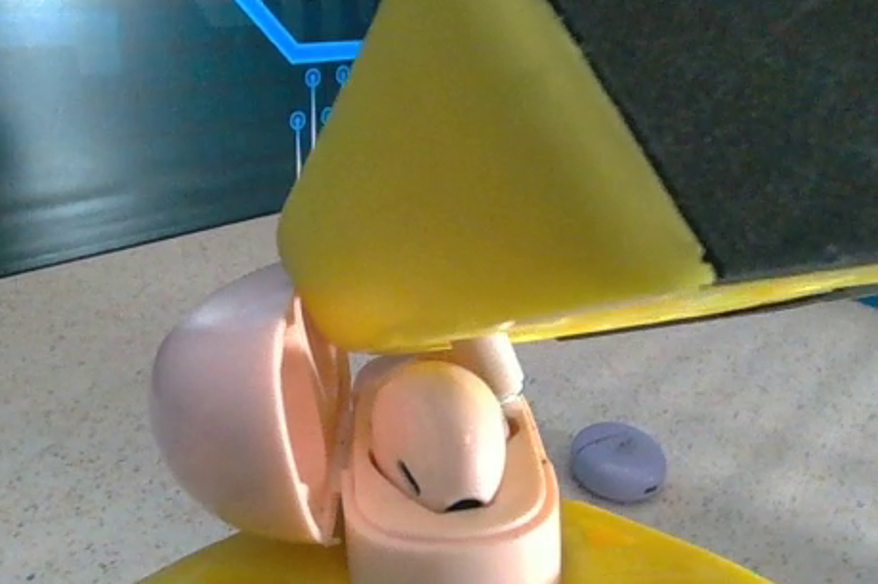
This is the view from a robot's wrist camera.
A person stands opposite the camera, facing it. Is 'reach left from the lid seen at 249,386' the right advice for getting the seated earbud seen at 436,415?
yes
If the left and right halves of the photo were swapped, would the lid end up in the right half?
yes
